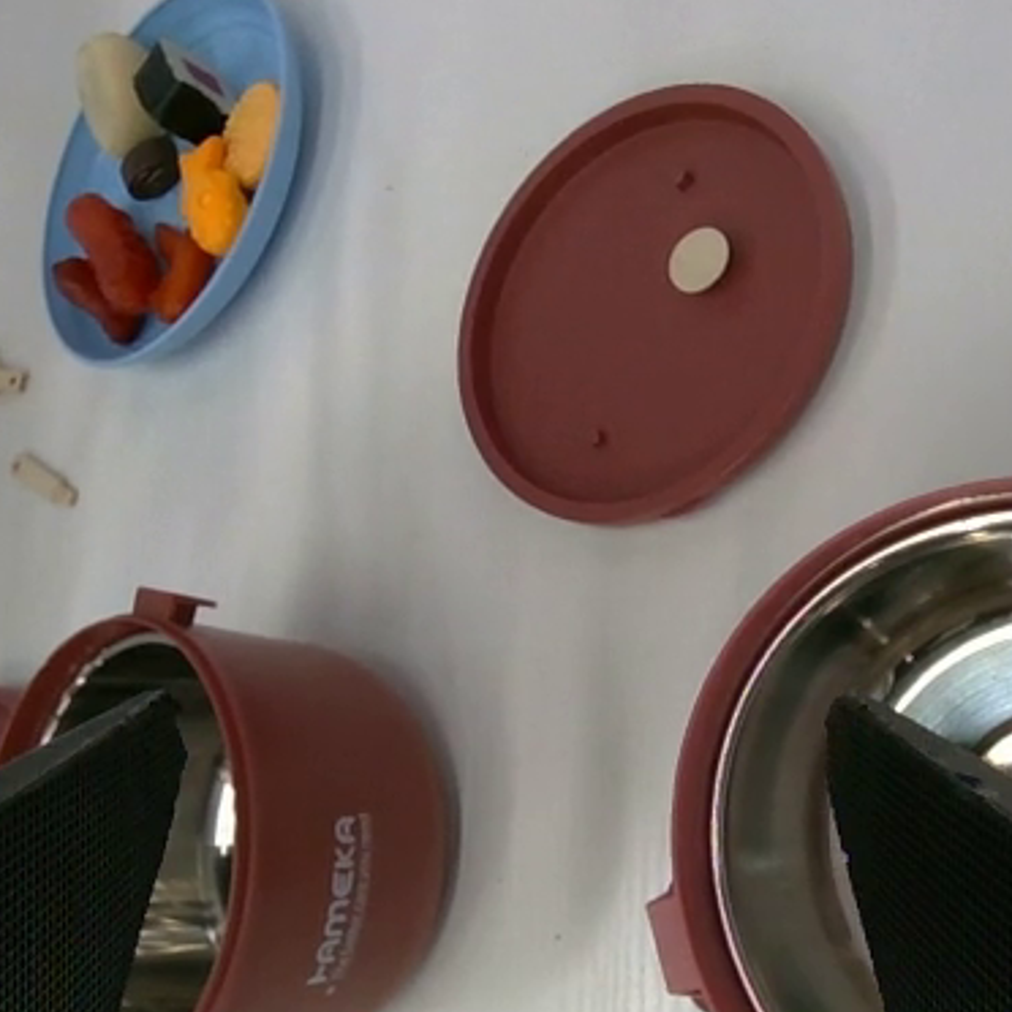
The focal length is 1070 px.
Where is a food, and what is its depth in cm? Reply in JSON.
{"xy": [248, 131], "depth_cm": 48.6}
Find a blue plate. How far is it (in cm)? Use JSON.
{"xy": [218, 20], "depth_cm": 53.3}
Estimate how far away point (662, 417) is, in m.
0.34
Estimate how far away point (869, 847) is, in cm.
13.2
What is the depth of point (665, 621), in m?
0.33
